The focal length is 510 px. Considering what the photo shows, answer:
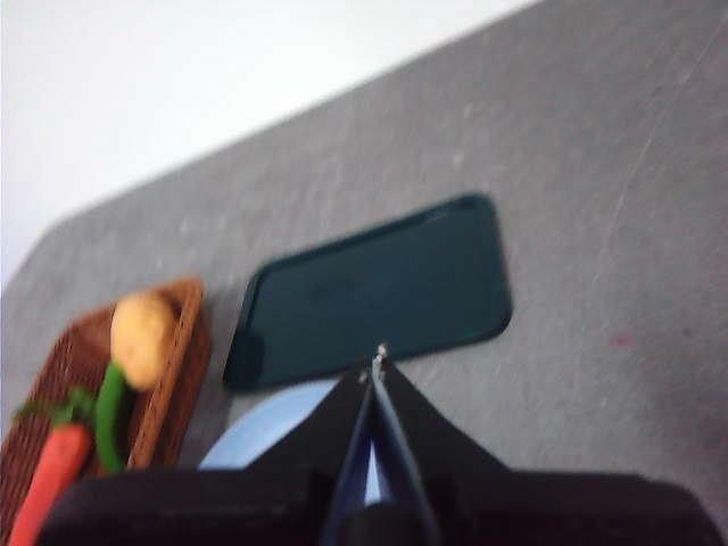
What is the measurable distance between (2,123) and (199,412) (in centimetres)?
69.9

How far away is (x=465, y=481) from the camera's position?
0.187 ft

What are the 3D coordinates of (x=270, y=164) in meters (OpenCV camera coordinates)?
(-0.146, -0.152, 0.727)

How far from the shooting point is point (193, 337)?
47.0 centimetres

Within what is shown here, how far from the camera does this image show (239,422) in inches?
16.15

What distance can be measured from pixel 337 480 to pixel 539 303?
32.2 centimetres

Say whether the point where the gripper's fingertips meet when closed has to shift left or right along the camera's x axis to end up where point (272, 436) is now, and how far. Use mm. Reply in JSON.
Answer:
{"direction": "left", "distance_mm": 79}

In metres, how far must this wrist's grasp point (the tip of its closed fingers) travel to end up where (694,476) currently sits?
0.23

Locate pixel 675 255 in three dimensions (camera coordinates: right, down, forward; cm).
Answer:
(20.3, -1.1, 34.7)

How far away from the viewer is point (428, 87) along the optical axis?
25.60 inches

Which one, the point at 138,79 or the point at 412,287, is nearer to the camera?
the point at 412,287

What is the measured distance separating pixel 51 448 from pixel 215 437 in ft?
0.50

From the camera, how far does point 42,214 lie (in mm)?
998

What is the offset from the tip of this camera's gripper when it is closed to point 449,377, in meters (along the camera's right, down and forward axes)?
(0.054, 0.047, 0.247)

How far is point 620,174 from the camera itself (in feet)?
1.35

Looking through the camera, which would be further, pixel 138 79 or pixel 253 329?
pixel 138 79

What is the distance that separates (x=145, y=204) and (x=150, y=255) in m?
0.18

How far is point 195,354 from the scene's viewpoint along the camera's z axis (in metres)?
0.47

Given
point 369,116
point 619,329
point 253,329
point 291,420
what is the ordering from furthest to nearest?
point 369,116 → point 253,329 → point 291,420 → point 619,329

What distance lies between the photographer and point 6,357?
2.424 ft

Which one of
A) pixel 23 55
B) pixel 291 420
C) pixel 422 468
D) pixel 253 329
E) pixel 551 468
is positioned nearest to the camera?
pixel 422 468

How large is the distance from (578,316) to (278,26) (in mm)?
582

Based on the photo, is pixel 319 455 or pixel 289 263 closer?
pixel 319 455

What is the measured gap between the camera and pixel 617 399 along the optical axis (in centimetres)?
30.7

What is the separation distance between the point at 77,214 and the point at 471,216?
2.770 feet

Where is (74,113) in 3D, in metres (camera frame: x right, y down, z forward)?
(-0.479, -0.255, 0.828)

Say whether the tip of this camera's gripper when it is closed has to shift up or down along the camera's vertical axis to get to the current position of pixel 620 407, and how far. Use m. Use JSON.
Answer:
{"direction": "down", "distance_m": 0.051}
